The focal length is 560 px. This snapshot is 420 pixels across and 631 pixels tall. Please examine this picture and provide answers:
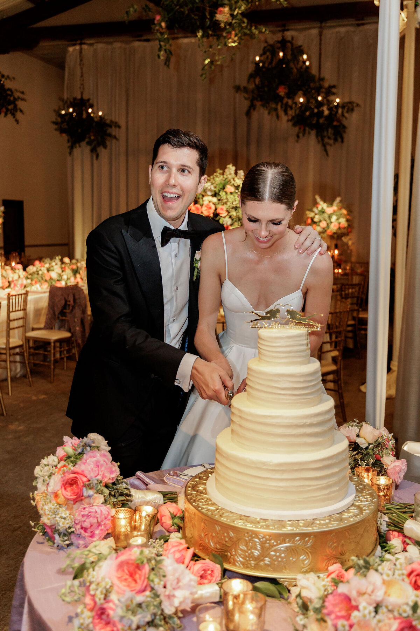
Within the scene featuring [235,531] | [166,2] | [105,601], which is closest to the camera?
[105,601]

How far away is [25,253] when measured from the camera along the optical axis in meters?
12.6

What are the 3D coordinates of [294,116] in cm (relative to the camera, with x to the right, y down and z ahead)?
(145, -342, 970)

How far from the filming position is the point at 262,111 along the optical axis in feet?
38.1

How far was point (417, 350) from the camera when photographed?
141 inches

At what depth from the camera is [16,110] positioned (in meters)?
8.98

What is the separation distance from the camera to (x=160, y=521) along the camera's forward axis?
1510 millimetres

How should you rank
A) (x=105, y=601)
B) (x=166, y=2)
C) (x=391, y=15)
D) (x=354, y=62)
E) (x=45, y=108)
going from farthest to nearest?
(x=45, y=108) > (x=354, y=62) > (x=166, y=2) > (x=391, y=15) > (x=105, y=601)

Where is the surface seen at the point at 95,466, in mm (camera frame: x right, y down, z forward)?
(-298, 391, 1459)

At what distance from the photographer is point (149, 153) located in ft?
41.1

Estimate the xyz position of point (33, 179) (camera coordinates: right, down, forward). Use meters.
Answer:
(-4.04, -3.11, 12.88)

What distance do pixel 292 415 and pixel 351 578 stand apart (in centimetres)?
34

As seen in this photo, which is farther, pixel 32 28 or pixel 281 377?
pixel 32 28

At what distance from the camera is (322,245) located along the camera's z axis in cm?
219

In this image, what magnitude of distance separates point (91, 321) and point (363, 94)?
697cm

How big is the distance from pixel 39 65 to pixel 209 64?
885cm

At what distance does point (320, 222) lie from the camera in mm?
8289

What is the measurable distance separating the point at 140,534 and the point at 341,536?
0.47 m

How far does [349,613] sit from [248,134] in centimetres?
1171

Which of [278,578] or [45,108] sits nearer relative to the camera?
[278,578]

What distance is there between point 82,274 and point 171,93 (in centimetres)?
623

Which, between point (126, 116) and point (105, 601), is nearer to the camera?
point (105, 601)

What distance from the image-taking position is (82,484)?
1.42m
